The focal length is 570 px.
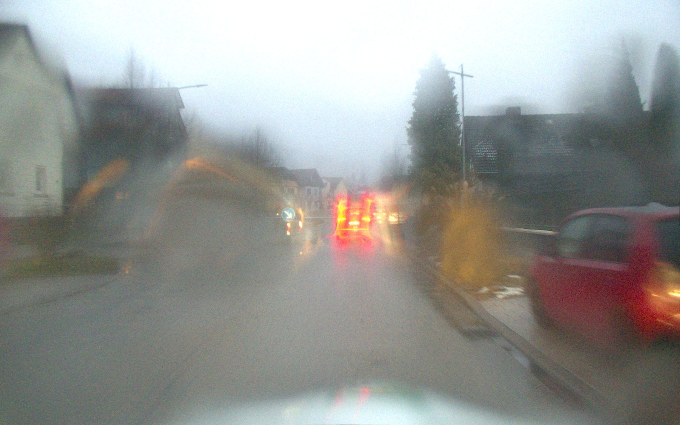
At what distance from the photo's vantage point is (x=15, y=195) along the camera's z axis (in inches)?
1059

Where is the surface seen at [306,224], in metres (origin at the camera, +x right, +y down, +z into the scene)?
(-2.20, 0.81, 32.53)

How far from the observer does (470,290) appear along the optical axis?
1001 cm

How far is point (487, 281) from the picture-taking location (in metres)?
10.2

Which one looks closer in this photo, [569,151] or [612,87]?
[569,151]

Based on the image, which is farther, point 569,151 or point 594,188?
point 569,151

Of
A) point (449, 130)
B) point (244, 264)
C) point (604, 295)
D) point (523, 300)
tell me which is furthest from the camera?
point (449, 130)

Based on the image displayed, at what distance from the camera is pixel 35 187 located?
94.4 ft

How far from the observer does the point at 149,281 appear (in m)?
13.3

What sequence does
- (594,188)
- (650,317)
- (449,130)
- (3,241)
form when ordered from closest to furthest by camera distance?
(650,317), (594,188), (3,241), (449,130)

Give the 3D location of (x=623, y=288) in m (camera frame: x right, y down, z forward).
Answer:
(2.47, 0.67, 5.08)

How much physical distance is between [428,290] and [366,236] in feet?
54.5

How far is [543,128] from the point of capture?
4206 centimetres

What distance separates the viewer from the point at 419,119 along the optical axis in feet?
125

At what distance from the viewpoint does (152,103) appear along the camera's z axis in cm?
2449

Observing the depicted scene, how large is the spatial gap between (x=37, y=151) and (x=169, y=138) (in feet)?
24.5

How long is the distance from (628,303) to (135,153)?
2405 cm

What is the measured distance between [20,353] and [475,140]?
37719 millimetres

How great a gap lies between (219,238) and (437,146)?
15035mm

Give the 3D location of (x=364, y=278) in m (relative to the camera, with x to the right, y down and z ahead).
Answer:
(0.41, 1.46, 12.58)

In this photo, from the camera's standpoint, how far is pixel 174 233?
32.0 m

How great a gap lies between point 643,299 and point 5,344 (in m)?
7.20
